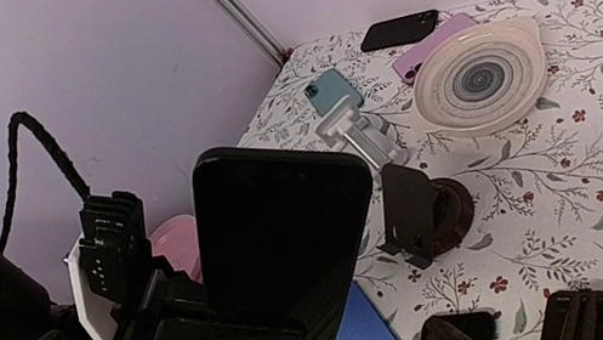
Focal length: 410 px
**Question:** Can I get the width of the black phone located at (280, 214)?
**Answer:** roughly 7.0 cm

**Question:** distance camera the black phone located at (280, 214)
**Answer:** roughly 16.6 cm

